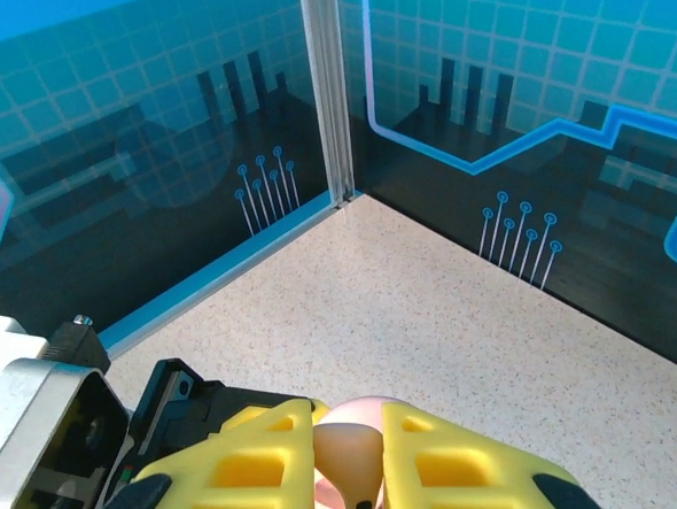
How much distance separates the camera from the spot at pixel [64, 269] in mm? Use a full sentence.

From where the picture was taken, the spot at pixel [64, 269] is about 630 millimeters away.

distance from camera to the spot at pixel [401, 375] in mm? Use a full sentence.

The distance between the lens and the spot at pixel [401, 375] is 595 millimeters.

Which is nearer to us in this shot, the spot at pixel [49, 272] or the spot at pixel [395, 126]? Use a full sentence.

Weighing the spot at pixel [49, 272] against the spot at pixel [395, 126] for camera distance, the nearer is the spot at pixel [49, 272].

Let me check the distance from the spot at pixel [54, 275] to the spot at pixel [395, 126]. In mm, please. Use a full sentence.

The spot at pixel [395, 126] lies at a distance from the spot at pixel [54, 275] of about 555 millimeters.

